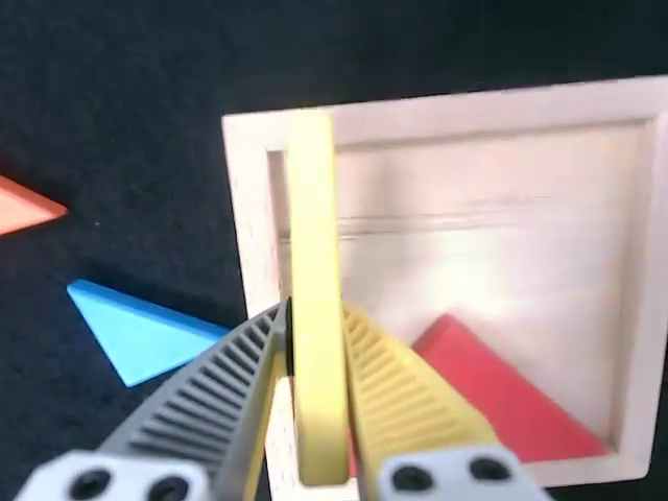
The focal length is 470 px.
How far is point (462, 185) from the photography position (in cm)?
12.4

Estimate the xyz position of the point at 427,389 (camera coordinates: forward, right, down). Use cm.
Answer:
(9.4, 2.1, 2.9)

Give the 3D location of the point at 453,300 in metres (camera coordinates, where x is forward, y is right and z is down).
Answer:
(0.133, 0.037, 0.015)

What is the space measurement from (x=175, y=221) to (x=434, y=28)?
3.30 inches

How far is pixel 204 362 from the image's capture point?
0.100 meters

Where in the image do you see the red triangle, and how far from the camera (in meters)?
[491,391], 0.141 meters

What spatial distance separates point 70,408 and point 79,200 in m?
0.064

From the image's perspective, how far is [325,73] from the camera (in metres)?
0.119

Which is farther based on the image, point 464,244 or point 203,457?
point 464,244

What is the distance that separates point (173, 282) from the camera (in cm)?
13.7

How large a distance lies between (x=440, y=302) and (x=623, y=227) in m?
0.052

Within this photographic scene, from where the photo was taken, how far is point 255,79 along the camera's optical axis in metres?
0.120

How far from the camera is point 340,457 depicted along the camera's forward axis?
9.3 cm

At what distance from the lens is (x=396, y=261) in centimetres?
12.9

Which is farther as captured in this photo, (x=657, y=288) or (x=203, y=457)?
(x=657, y=288)

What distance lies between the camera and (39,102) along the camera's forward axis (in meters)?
0.122

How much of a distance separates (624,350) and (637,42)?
84 mm
